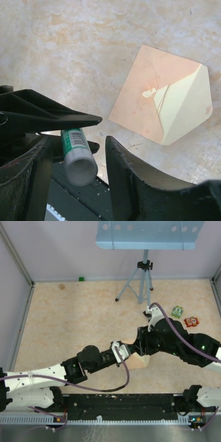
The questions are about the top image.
From this vantage point, how far off is the cap at (81,168)?
117 millimetres
Not the length, the width: how wide is the cap at (81,168)?
18 millimetres
